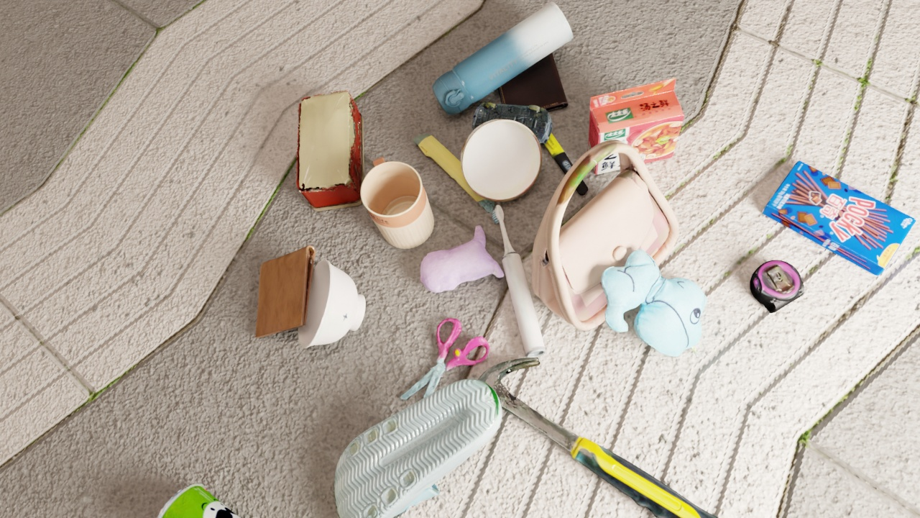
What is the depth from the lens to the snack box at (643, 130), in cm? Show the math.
Edges: (588, 139), (684, 117)
True size across the line of sight ≈ 13.3 cm
Size in pixels = √((684 - 588)² + (139 - 117)²) = 98 px
Focal length ≈ 660 px
Distance from the camera = focal length × true size / size in pixels = 660 × 13.3 / 98 = 89.6 cm
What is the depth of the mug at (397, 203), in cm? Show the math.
Edges: (375, 160), (424, 242)
True size across the line of sight ≈ 13.2 cm
Size in pixels = √((424 - 375)² + (242 - 160)²) = 96 px
Distance from the camera = focal length × true size / size in pixels = 660 × 13.2 / 96 = 90.8 cm
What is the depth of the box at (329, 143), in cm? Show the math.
Edges: (329, 93), (329, 209)
True size across the line of sight ≈ 17.1 cm
Size in pixels = 209 - 93 = 116 px
Distance from the camera = focal length × true size / size in pixels = 660 × 17.1 / 116 = 97.3 cm
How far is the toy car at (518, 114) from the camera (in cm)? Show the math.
Edges: (474, 110), (551, 128)
True size across the line of sight ≈ 11.6 cm
Size in pixels = √((551 - 474)² + (128 - 110)²) = 79 px
Distance from the camera = focal length × true size / size in pixels = 660 × 11.6 / 79 = 96.9 cm
